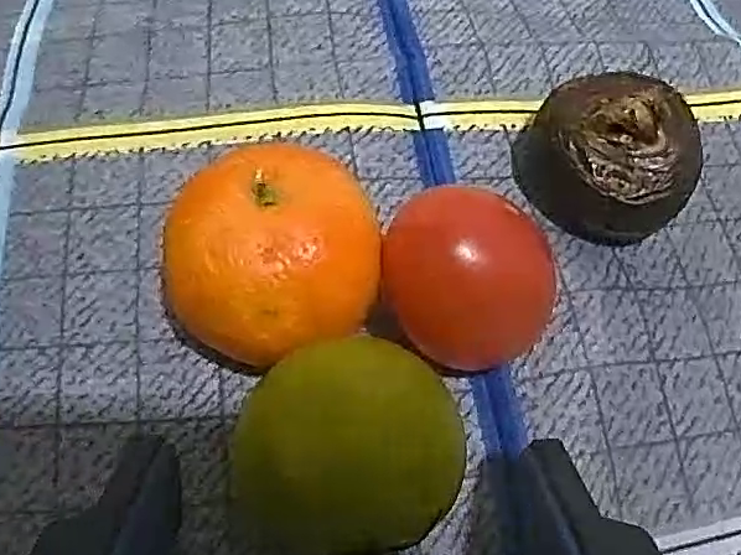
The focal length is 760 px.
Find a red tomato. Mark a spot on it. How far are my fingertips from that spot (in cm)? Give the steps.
Where the fingertips would meet: pixel (341, 450), depth ≈ 13.1 cm
Red tomato: pixel (467, 268), depth ≈ 12.5 cm
Ahead = object depth - fingertip depth = 12.5 - 13.1 = -0.6 cm
Right of the fingertips ≈ 2.1 cm
Down from the fingertips ≈ -3.2 cm
Distance = √(ahead² + right² + down²) = √((-0.6)² + 2.1² + (-3.2)²) = 3.9 cm
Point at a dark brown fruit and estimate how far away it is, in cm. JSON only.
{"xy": [605, 161], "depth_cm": 15.1}
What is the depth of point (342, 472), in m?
0.102
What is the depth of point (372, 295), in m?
0.131
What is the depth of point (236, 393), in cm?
14.0
